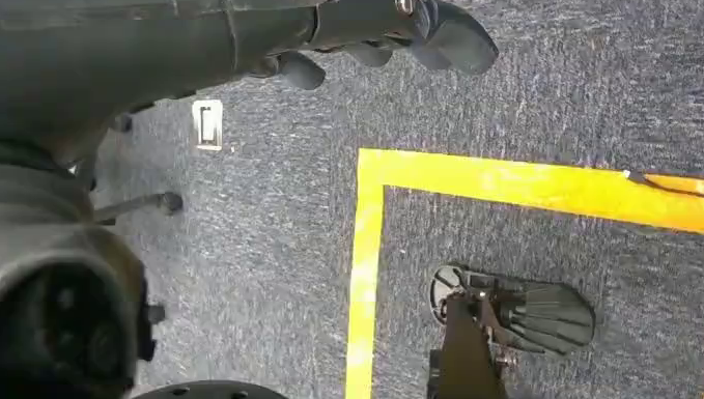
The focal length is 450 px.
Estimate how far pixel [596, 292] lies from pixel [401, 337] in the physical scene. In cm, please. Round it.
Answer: 34cm
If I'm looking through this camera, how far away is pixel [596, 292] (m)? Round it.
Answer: 0.55m
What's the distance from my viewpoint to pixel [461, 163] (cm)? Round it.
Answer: 67cm
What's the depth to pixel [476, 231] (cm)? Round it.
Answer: 66cm
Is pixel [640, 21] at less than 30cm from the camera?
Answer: no
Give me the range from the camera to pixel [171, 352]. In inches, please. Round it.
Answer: 53in
